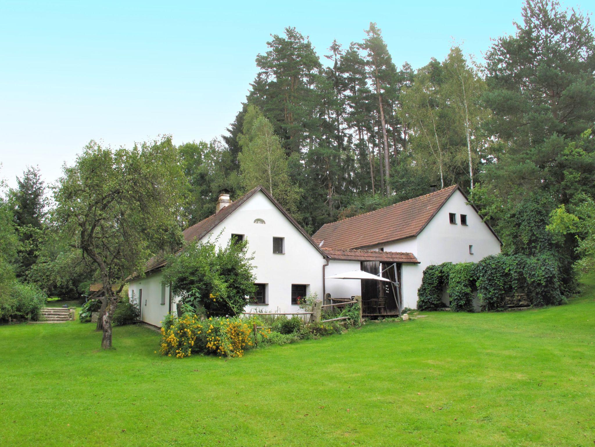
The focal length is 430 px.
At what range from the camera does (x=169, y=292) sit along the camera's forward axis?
18156 mm

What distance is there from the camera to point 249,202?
63.1 feet

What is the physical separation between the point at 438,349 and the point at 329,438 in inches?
268

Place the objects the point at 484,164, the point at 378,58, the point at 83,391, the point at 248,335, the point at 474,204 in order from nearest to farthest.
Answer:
1. the point at 83,391
2. the point at 248,335
3. the point at 474,204
4. the point at 484,164
5. the point at 378,58

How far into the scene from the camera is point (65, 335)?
17.8m

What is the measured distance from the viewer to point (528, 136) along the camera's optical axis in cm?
2212

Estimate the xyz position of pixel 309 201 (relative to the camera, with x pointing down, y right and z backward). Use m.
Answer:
(-2.04, 1.08, -39.81)

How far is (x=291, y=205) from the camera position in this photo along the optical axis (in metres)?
36.8

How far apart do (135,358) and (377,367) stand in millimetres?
6295

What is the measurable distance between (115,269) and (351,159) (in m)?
33.3

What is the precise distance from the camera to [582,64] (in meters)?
21.1

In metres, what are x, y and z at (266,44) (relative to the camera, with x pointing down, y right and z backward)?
(-18.36, -3.20, -44.38)

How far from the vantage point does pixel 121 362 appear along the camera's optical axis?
35.3ft

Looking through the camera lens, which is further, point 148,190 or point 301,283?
point 301,283

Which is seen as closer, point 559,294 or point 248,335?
point 248,335

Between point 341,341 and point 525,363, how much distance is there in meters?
5.66

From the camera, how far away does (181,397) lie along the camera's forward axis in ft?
24.4

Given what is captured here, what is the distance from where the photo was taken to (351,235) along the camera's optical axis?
90.6 ft

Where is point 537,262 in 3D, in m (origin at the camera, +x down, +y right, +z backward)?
(1.69, 10.44, -18.83)

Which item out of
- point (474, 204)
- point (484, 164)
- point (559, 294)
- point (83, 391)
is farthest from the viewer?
point (484, 164)

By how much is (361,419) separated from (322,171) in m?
36.6

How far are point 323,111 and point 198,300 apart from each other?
3322cm

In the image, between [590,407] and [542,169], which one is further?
[542,169]
